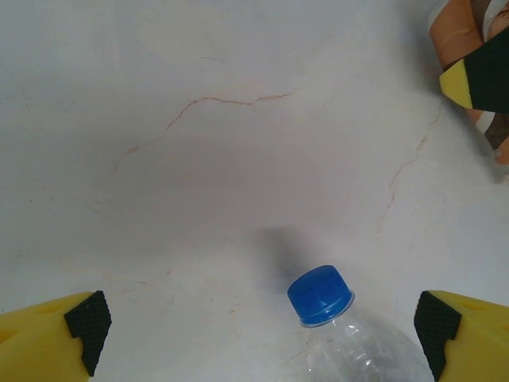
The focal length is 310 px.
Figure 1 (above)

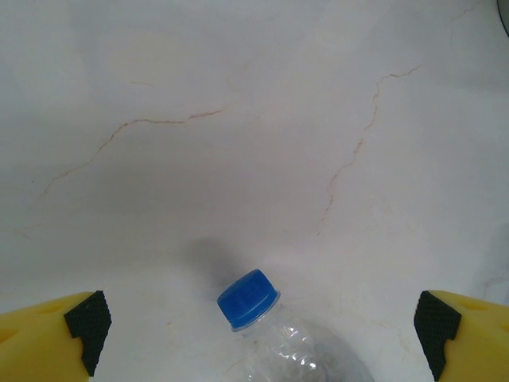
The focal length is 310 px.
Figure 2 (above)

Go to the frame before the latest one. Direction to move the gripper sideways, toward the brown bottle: right.
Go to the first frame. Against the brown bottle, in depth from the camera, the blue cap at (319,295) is closer.
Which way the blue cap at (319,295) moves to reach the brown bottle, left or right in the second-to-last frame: right.
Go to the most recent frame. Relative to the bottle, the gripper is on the left.
